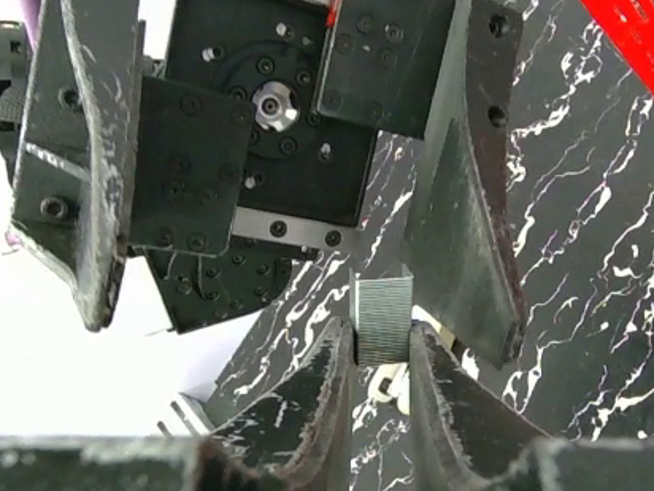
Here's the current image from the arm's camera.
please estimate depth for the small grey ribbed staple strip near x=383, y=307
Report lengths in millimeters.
It's 132 mm away.
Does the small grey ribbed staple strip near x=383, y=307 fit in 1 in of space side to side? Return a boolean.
True
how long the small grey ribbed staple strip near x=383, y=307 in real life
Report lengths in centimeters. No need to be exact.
Maybe 2 cm.
